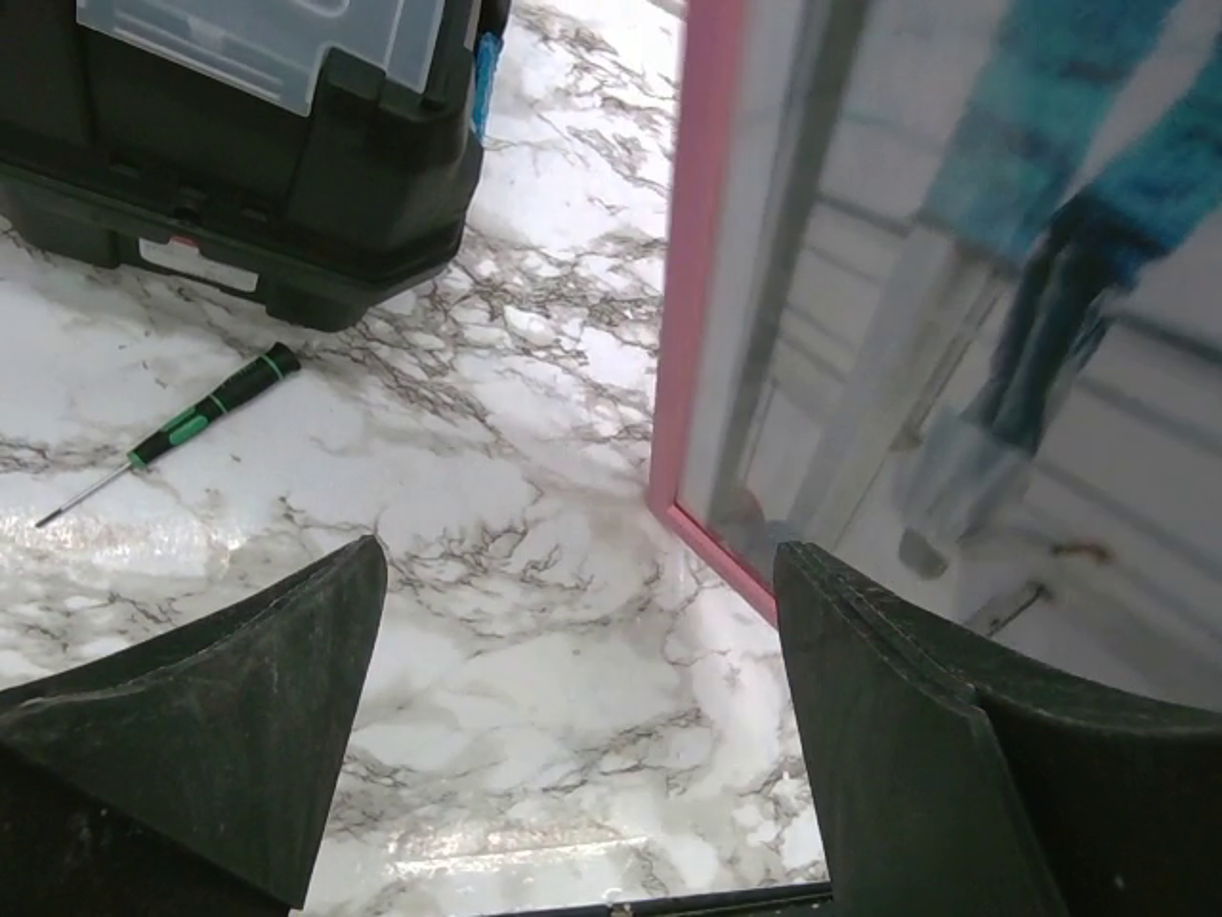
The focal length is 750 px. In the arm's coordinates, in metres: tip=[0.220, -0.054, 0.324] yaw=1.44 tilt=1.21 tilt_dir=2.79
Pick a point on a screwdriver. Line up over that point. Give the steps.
Screwdriver: pixel (277, 363)
Spot straight below the gripper: (325, 637)
Error right in the image: about -0.043 m
Error up in the image: about 0.148 m
Image right, in the arm's axes = (cos(yaw), sin(yaw)) = (cos(1.44), sin(1.44)) = (0.130, 0.991)
Image up, in the arm's axes = (-sin(yaw), cos(yaw)) = (-0.991, 0.130)
Move = error right * image right + error up * image up = -0.043 * (0.130, 0.991) + 0.148 * (-0.991, 0.130) = (-0.152, -0.023) m
Target = tip + move = (0.220, -0.054) + (-0.152, -0.023) = (0.068, -0.077) m
Distance to move = sqrt((-0.152)^2 + (-0.023)^2) = 0.154 m
Lined up to begin with (within 0.02 m)? 0.154 >= 0.02, so no
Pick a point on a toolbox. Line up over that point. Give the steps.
Toolbox: pixel (273, 151)
Spot straight below the gripper: (325, 637)
Error right in the image: about -0.063 m
Error up in the image: about 0.172 m
Image right, in the arm's axes = (cos(yaw), sin(yaw)) = (cos(1.44), sin(1.44)) = (0.130, 0.991)
Image up, in the arm's axes = (-sin(yaw), cos(yaw)) = (-0.991, 0.130)
Move = error right * image right + error up * image up = -0.063 * (0.130, 0.991) + 0.172 * (-0.991, 0.130) = (-0.179, -0.040) m
Target = tip + move = (0.220, -0.054) + (-0.179, -0.040) = (0.041, -0.094) m
Distance to move = sqrt((-0.179)^2 + (-0.040)^2) = 0.183 m
Lined up to begin with (within 0.02 m)? 0.183 >= 0.02, so no
